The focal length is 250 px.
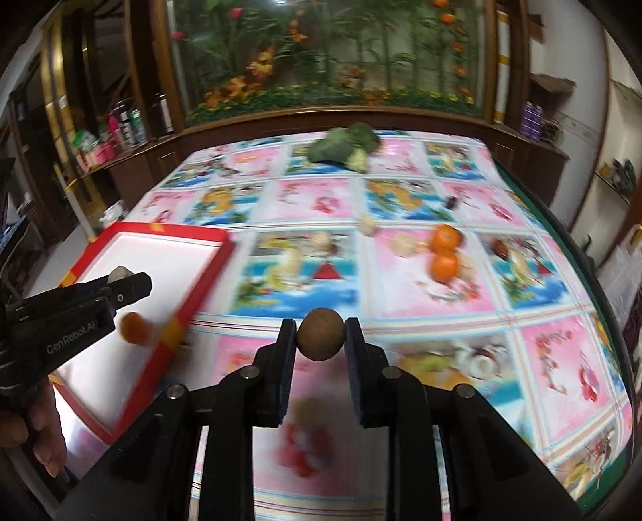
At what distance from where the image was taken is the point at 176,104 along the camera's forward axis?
0.991m

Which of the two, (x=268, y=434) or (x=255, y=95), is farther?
(x=255, y=95)

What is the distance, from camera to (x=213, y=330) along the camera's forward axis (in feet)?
0.663

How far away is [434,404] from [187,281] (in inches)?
9.99

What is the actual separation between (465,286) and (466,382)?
0.101m

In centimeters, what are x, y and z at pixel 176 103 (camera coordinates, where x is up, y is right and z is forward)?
(89.6, -78.9, 98.9)

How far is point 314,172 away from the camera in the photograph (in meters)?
0.414

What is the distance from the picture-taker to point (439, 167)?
41.6 cm

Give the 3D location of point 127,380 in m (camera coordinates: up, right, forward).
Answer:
(-0.105, -0.172, 0.154)

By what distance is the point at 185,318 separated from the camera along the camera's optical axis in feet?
0.648

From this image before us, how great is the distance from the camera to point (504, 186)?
369 mm

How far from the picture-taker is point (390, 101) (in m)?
0.992

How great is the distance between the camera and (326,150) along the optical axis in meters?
0.409

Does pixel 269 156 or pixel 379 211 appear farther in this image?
pixel 269 156

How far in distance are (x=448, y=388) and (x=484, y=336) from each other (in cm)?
6.3

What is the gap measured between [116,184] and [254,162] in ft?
4.667

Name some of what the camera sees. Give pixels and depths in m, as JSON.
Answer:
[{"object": "small dark fruit", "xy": [452, 202], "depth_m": 0.306}, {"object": "brown round fruit", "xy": [321, 340], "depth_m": 0.109}, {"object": "tray", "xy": [201, 277], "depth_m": 0.217}]

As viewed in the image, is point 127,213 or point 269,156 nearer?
point 269,156
